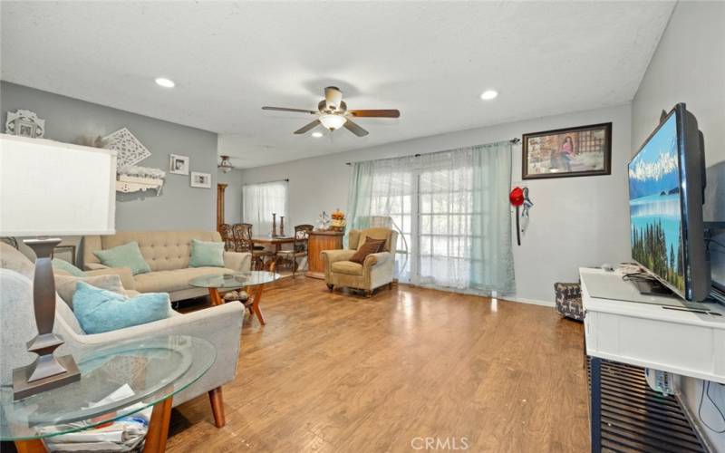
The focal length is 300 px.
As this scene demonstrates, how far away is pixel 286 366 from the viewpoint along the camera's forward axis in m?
2.19

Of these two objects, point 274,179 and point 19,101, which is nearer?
point 19,101

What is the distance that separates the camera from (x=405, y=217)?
16.7ft

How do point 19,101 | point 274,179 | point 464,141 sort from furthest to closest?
point 274,179 > point 464,141 > point 19,101

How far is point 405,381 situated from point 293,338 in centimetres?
116

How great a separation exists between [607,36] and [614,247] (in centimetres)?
233

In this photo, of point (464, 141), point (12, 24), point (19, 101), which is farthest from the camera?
point (464, 141)

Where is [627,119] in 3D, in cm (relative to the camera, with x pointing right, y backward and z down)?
(299, -334, -121)

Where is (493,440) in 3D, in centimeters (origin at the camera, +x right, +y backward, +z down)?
(64, -146, 105)

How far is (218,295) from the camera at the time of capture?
2.90 m

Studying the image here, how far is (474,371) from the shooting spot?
83.8 inches

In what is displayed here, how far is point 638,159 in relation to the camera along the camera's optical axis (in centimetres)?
180

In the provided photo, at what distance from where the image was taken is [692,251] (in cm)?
106

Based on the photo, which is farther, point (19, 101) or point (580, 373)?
point (19, 101)

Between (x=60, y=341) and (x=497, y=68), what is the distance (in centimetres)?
324

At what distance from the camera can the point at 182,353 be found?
1195 mm

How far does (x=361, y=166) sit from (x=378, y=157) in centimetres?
37

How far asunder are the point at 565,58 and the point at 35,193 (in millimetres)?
3350

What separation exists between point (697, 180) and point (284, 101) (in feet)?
11.1

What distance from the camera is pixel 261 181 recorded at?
764 centimetres

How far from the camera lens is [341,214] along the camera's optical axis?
5535 mm

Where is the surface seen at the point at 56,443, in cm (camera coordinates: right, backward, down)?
(-112, -109, 80)

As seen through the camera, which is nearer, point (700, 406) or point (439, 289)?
point (700, 406)
